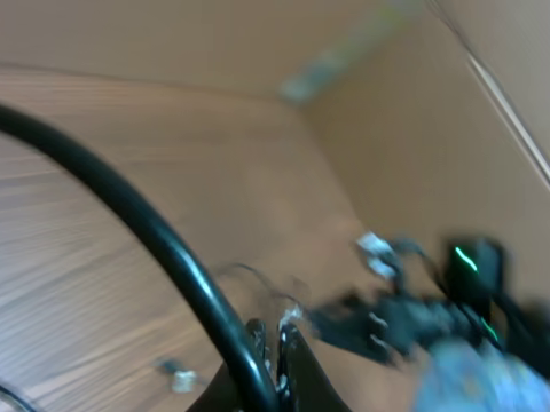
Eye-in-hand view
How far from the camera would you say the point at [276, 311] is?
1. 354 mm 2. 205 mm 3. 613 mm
3. 613 mm
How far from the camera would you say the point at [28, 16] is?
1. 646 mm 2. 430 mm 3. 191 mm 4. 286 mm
2. 430 mm
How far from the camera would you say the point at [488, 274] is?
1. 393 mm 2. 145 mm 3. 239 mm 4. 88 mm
1. 393 mm
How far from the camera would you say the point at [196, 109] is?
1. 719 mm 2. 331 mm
1. 719 mm
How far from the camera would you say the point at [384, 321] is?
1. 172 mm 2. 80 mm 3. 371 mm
3. 371 mm
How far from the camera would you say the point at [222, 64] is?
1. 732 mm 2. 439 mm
1. 732 mm
